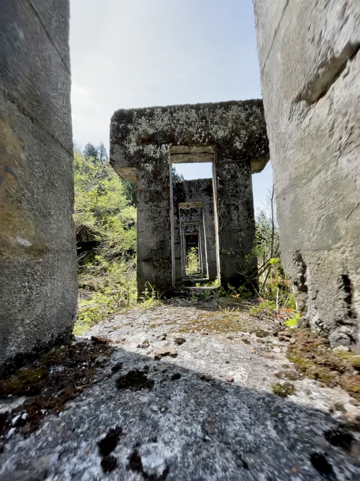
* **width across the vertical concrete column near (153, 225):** 0.45 m.
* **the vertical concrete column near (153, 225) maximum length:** 1.75 m.
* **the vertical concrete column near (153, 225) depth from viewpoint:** 3.84 m.
